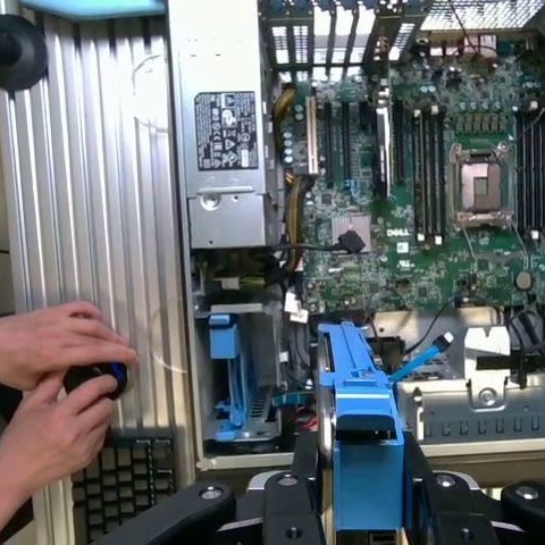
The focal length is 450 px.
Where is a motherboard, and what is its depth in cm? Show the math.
Position in the image: (430, 152)
Endpoints: (416, 62), (426, 309)
Span in pixels = √((426 − 416)² + (309 − 62)²) = 247 px
Actual span ≈ 29.0 cm
Distance = focal length × actual span / span in pixels = 450 × 29.0 / 247 = 52.8 cm
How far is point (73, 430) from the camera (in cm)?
46.0
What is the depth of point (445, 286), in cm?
53.8
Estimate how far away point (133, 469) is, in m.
0.531
